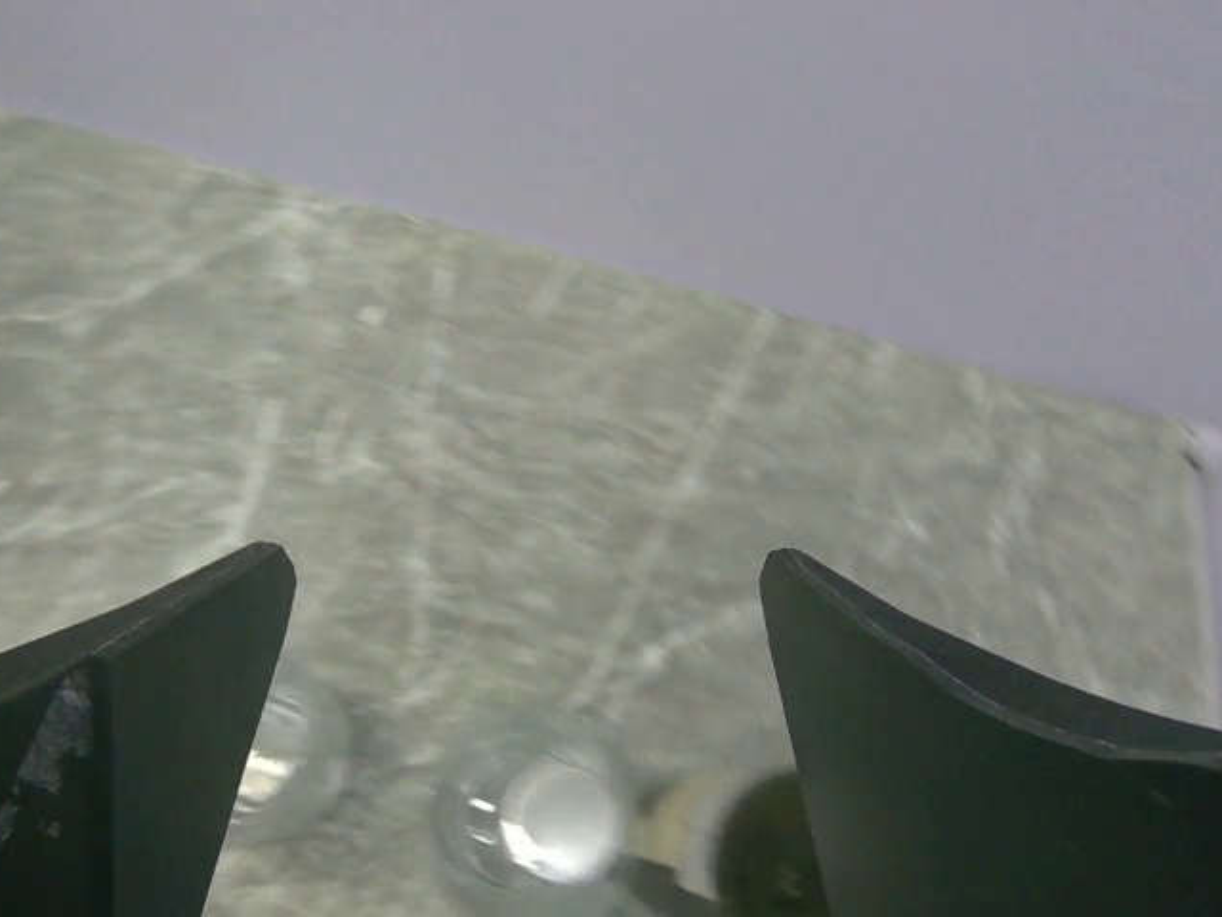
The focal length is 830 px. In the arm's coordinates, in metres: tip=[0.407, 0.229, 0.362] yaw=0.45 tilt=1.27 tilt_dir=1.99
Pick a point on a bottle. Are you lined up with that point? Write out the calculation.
Bottle: at (296, 765)
Going straight down, the gripper lands at: (473, 729)
Offset right in the picture ≈ -0.096 m
Offset up in the picture ≈ -0.021 m
Picture right, in the arm's axes = (cos(yaw), sin(yaw)) = (cos(0.45), sin(0.45)) = (0.900, 0.435)
Picture up, in the arm's axes = (-sin(yaw), cos(yaw)) = (-0.435, 0.900)
Move = offset right × picture right + offset up × picture up = -0.096 × (0.900, 0.435) + (-0.021) × (-0.435, 0.900) = (-0.077, -0.061) m
Goal = tip + move = (0.407, 0.229) + (-0.077, -0.061) = (0.330, 0.168) m
Distance to move = √((-0.077)² + (-0.061)²) = 0.098 m
Lined up (within 0.02 m)? 0.098 ≥ 0.02, so no
